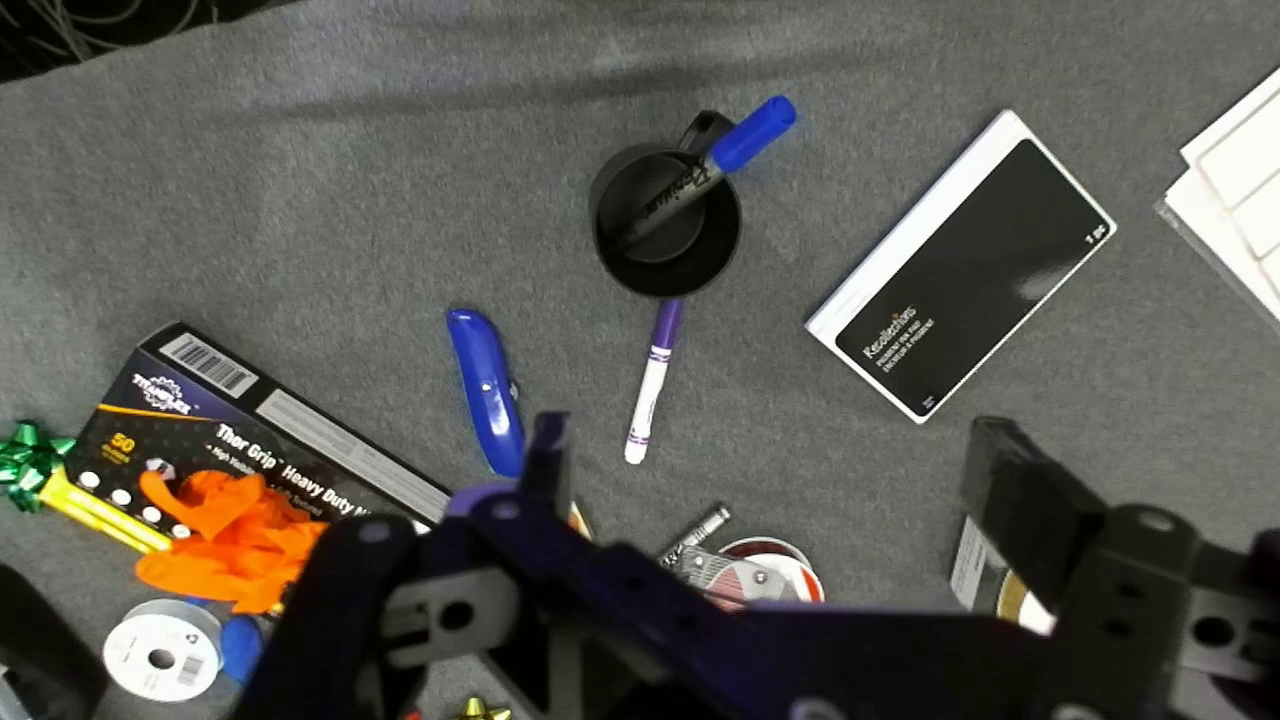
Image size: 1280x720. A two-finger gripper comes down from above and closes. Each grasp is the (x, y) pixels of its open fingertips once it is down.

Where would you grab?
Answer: [[456, 398], [527, 381]]

